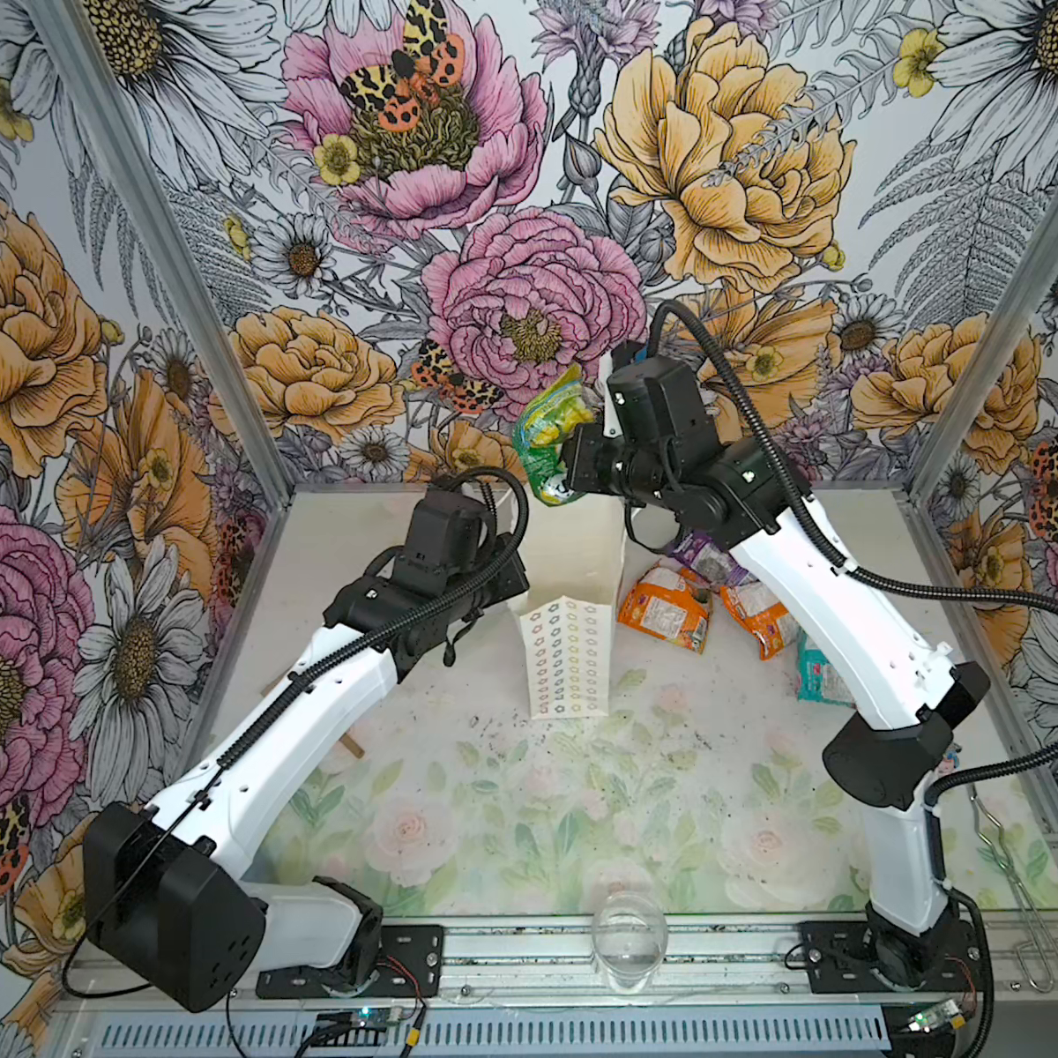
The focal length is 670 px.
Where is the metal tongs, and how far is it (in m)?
(1033, 958), 0.764 m
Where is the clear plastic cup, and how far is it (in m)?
(630, 932), 0.786 m
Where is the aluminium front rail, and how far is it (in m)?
(1027, 954), 0.772 m
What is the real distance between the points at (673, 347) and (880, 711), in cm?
71.4
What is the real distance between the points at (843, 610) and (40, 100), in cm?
94.9
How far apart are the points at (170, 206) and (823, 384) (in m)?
0.993
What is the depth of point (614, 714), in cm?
95.0
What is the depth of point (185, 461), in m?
0.978
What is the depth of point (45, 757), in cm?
71.8
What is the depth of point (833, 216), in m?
0.907
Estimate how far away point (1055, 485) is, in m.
0.935
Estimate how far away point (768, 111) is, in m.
0.817
